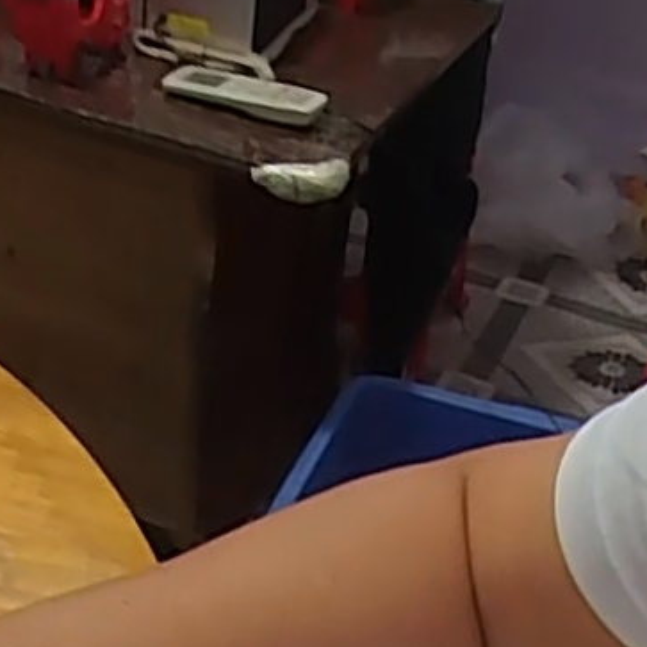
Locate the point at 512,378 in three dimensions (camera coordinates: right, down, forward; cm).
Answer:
(33.5, 9.9, 207.2)

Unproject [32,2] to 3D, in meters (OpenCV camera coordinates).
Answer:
(-0.277, -0.305, 1.117)

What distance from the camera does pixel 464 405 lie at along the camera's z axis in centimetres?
128.4

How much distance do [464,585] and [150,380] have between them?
114.8 cm

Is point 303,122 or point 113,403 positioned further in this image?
point 113,403

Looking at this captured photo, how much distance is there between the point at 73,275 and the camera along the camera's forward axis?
1344mm

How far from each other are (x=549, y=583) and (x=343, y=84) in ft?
3.584

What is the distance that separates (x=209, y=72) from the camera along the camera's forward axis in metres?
1.189

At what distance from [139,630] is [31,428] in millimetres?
369

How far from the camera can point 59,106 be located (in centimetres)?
113.9

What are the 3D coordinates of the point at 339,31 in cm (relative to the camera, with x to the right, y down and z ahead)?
(1.7, -32.0, 129.3)

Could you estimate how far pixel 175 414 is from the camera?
1.448 m

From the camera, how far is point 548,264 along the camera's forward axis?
7.781 ft

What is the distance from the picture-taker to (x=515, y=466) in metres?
0.332

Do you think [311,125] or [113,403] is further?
[113,403]

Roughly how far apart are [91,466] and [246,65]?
2.356ft

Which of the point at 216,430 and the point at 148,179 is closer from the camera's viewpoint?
the point at 148,179

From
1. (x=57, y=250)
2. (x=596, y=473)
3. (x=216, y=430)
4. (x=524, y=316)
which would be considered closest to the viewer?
(x=596, y=473)

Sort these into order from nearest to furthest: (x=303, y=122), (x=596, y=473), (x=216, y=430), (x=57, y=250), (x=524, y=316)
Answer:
1. (x=596, y=473)
2. (x=303, y=122)
3. (x=57, y=250)
4. (x=216, y=430)
5. (x=524, y=316)

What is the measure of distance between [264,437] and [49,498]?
3.282 feet

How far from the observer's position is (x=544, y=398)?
6.691 ft

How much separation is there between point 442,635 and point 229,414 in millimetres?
1209

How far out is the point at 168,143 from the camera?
1103 mm
